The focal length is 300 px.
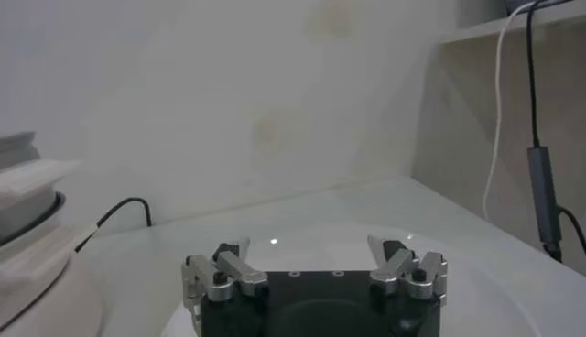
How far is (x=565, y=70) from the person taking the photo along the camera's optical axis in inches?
24.10

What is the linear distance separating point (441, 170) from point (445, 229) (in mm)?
277

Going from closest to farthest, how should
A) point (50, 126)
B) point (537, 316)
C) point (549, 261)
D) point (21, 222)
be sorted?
point (21, 222) → point (537, 316) → point (549, 261) → point (50, 126)

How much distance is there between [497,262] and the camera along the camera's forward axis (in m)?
0.346

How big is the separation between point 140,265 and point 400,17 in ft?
2.021

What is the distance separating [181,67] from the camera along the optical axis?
505 millimetres

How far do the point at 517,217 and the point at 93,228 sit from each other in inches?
33.87

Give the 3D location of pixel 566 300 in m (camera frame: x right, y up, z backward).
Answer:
(0.259, -0.121, -0.286)

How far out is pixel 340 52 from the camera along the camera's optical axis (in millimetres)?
553

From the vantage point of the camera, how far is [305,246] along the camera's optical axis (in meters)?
0.403

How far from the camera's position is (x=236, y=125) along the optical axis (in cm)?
54.9

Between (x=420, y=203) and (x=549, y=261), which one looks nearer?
(x=549, y=261)

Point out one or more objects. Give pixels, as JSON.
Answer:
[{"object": "black cable", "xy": [113, 211]}]

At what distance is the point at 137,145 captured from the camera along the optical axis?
20.64 inches

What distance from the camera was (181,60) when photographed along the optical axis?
50.2 cm

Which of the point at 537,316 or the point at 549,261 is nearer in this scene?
the point at 537,316

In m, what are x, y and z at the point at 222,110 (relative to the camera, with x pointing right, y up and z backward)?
(-0.129, 0.114, -0.537)

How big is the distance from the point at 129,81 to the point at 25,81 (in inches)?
5.93
